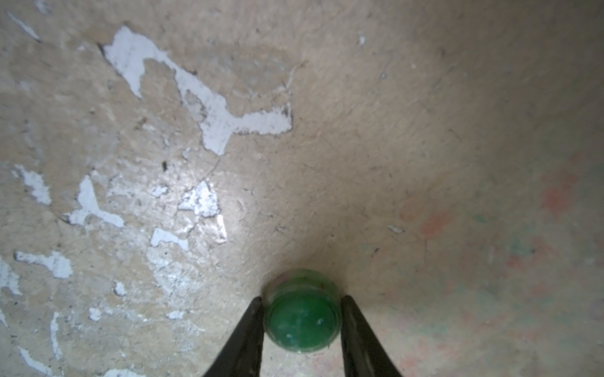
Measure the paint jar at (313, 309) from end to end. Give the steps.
Physical size ≈ 3.1 cm
Opposite edges: (264, 312), (340, 308)
Apparent size = sqrt((340 - 264)^2 + (312 - 308)^2) = 76 px
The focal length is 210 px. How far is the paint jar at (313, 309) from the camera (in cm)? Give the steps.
Depth = focal length * physical size / apparent size = 210 * 3.1 / 76 = 8.6 cm
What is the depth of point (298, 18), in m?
0.064
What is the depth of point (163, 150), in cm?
7.7
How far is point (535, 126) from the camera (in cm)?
7.4
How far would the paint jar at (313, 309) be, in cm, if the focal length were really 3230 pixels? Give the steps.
Depth = focal length * physical size / apparent size = 3230 * 3.1 / 76 = 131.8 cm
